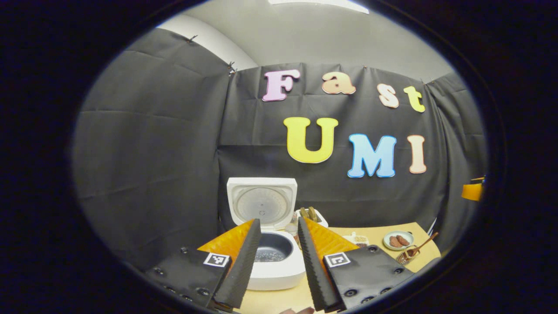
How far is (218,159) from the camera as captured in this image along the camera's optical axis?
1056 millimetres

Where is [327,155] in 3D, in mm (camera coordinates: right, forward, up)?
(307, 867, 34)

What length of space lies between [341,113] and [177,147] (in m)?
1.118

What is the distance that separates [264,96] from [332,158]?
30.07 inches

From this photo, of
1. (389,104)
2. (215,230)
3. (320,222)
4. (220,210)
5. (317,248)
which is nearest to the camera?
(317,248)

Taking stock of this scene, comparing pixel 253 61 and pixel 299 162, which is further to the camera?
pixel 253 61

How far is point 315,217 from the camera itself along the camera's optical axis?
2.103 feet

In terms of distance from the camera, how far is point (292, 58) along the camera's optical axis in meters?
2.300

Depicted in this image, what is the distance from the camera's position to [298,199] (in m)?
0.912

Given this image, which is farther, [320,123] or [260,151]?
[260,151]

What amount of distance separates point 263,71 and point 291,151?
2.988 ft

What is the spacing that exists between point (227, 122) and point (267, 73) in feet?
2.020

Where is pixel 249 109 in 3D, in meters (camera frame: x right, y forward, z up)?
(-0.245, 1.042, 0.467)

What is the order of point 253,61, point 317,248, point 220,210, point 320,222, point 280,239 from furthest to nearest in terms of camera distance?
point 253,61 > point 220,210 > point 320,222 > point 280,239 > point 317,248

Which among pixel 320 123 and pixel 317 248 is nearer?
pixel 317 248

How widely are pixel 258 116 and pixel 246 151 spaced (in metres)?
0.318

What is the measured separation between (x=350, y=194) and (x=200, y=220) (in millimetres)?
1075

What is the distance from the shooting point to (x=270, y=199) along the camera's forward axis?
50.6 cm

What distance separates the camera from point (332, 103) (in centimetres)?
87.4

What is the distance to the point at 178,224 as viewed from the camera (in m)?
0.631

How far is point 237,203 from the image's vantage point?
487 mm

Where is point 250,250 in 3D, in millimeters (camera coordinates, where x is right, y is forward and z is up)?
(-23, 85, -80)

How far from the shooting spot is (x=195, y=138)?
0.827 metres
